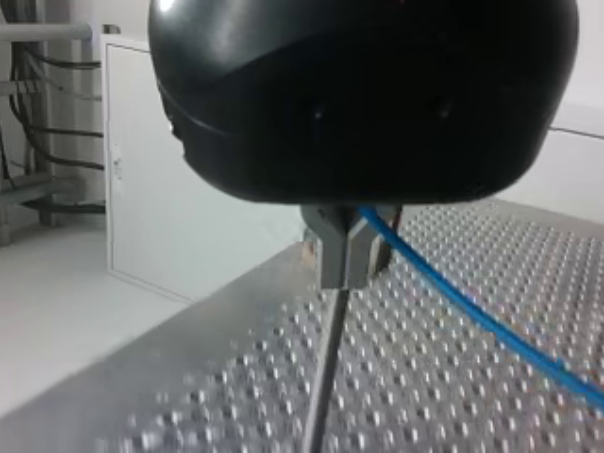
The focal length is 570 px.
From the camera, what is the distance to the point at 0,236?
1847 mm

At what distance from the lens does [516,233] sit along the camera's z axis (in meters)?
0.573

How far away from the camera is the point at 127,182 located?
162.0 cm

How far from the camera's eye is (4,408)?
1231 millimetres

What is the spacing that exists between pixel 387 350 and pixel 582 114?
955 mm

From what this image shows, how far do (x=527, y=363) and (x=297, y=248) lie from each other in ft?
0.661

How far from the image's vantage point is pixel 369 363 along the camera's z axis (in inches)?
13.17

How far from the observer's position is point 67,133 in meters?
1.928

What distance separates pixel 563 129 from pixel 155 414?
0.971m

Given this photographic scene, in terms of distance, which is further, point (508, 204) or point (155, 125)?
point (155, 125)

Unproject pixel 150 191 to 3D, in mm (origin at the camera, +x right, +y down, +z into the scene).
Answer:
(-421, -97, 1592)

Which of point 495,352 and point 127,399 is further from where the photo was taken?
point 495,352

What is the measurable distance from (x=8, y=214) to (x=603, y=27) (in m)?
1.784

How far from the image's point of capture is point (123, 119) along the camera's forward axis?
155.0 cm

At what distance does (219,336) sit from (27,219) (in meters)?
1.900

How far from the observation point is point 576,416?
312 millimetres

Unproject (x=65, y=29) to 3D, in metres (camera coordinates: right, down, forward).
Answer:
(-0.715, -0.595, 1.754)

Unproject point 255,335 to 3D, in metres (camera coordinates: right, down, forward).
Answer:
(-0.028, 0.066, 0.349)

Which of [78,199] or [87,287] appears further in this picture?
[78,199]

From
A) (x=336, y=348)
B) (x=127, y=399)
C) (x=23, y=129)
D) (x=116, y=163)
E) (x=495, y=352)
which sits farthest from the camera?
(x=23, y=129)

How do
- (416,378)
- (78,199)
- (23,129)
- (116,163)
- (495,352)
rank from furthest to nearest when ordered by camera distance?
(78,199)
(23,129)
(116,163)
(495,352)
(416,378)

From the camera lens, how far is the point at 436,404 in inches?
12.04

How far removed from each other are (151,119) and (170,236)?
32.6 cm
